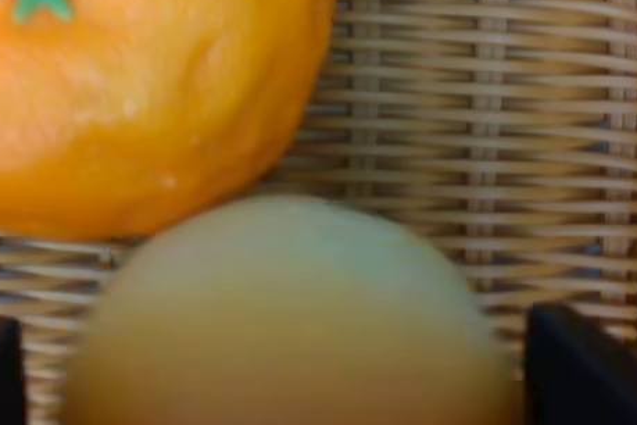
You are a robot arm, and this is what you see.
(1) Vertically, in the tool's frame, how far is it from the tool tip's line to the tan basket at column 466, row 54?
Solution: 26 mm up
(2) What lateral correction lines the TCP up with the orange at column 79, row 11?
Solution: 26 mm left
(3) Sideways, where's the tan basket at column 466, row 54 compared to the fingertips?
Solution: 40 mm right
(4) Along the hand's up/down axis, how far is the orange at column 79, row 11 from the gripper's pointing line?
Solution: 49 mm up
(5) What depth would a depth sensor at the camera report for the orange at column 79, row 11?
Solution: 107 mm
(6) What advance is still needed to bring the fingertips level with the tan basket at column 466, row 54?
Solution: 63 mm
